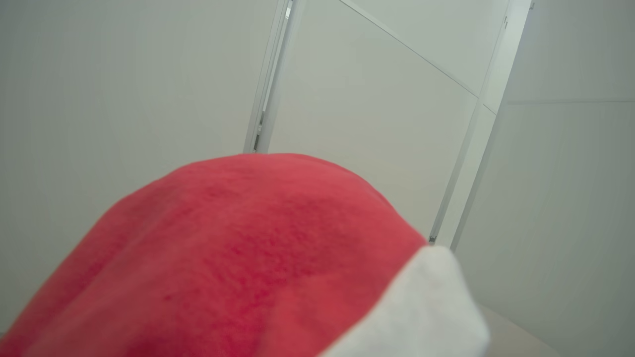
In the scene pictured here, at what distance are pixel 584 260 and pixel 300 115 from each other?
3.242 ft

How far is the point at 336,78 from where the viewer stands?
0.856 meters

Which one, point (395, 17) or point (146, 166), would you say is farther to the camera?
point (395, 17)

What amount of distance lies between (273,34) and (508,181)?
98.4 centimetres

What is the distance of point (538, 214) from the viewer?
81.6cm

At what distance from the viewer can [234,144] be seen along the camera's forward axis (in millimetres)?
768

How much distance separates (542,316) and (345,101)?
97.4cm

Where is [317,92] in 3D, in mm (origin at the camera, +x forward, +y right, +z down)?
(841, 5, -295)

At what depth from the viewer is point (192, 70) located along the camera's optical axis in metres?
0.651

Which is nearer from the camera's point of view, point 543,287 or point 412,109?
point 543,287

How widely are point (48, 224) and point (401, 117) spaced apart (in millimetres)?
1199

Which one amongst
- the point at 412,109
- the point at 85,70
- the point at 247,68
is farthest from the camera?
the point at 412,109

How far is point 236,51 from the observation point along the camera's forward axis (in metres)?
0.691

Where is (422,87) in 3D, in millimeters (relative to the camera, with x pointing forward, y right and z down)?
(1054, 466, -396)

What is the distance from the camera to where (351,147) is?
968 mm

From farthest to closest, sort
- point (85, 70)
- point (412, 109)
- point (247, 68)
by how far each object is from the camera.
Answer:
1. point (412, 109)
2. point (247, 68)
3. point (85, 70)

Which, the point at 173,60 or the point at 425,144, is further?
the point at 425,144

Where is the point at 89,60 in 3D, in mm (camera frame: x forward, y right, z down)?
(534, -520, -268)

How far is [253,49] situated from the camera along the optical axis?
71.3 centimetres

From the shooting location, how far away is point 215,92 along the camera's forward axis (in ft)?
2.291

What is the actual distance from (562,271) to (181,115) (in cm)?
125.8

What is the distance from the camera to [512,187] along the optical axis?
894 mm

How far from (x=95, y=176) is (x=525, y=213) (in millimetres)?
1343
